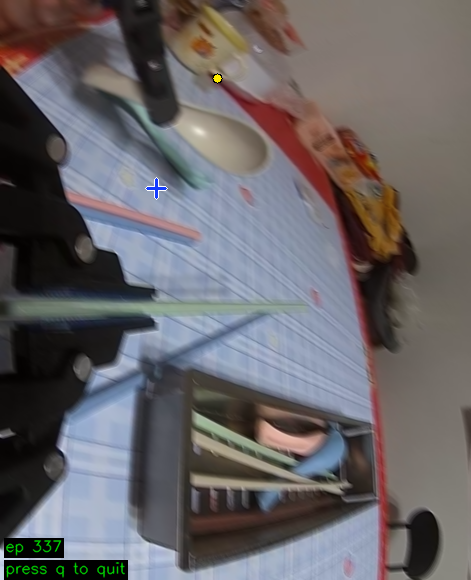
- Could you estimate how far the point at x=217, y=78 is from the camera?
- ~461 mm
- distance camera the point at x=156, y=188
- ~243 mm
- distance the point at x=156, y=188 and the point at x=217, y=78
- ~353 mm
